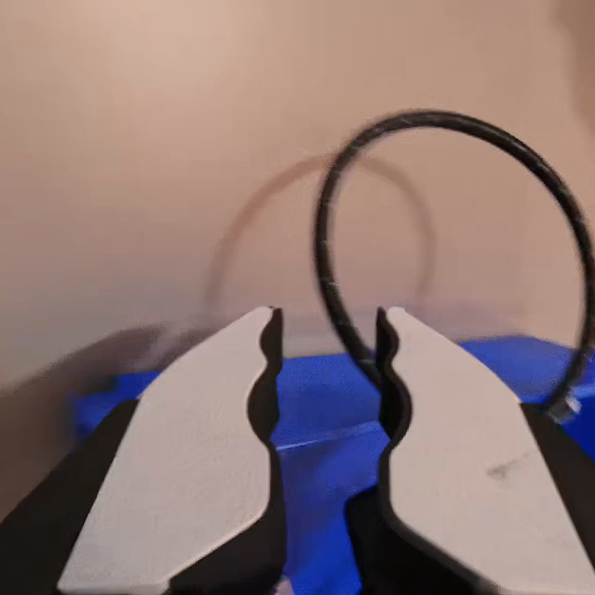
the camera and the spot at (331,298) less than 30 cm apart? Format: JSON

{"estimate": true}

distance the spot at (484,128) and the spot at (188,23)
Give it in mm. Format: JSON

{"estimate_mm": 130}

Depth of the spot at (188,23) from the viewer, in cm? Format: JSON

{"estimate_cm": 21.0}

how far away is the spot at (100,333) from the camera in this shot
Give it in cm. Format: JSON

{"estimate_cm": 22.2}

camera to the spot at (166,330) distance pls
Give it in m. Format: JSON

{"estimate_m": 0.233}

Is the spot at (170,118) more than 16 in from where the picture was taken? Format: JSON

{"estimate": false}

